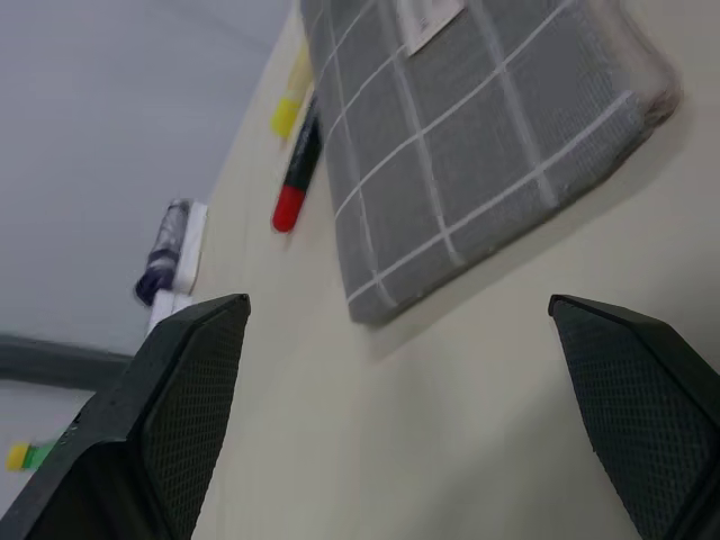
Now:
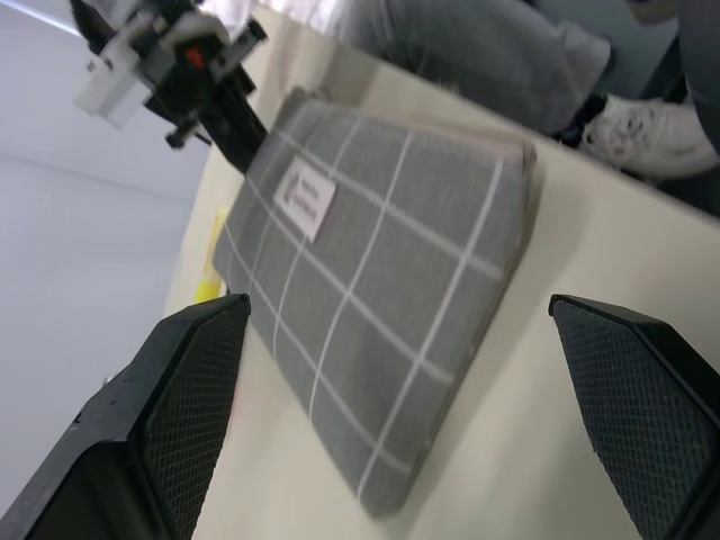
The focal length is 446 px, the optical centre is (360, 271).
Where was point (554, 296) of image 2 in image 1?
on the gripper
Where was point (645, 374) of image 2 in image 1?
on the gripper
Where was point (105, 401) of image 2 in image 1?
on the gripper
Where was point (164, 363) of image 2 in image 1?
on the gripper
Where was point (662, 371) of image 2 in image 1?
on the gripper
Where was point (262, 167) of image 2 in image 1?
out of view
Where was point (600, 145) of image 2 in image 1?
out of view
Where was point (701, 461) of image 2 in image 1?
on the gripper
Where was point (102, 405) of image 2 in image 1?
on the gripper
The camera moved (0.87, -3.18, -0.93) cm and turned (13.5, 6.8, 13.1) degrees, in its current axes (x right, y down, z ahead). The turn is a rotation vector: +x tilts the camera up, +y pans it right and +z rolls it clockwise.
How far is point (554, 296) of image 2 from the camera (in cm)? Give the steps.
In image 1: it moves with the camera, so can't triangulate
Depth ≈ 10.3 cm
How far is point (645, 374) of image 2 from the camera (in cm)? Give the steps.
In image 1: it moves with the camera, so can't triangulate
Depth ≈ 6.9 cm
